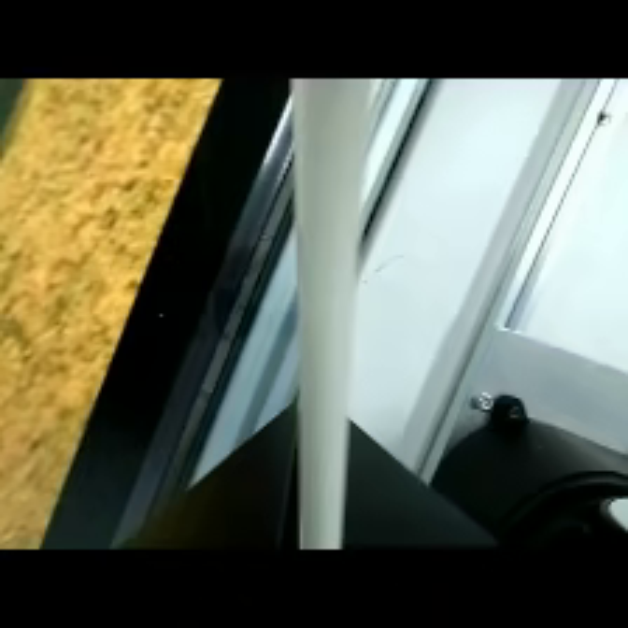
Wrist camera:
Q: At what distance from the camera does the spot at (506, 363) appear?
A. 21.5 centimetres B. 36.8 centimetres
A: B
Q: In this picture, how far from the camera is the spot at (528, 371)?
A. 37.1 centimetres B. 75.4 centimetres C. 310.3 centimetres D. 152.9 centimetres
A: A
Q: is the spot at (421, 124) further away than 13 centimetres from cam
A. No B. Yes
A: B
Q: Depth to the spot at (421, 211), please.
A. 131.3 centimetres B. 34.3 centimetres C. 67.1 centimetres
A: B
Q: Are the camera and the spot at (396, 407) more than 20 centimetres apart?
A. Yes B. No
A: A
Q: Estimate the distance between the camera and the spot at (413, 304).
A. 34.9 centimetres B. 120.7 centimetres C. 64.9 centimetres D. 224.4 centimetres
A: A
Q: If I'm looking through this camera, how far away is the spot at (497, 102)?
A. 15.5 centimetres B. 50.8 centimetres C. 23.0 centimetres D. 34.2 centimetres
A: D
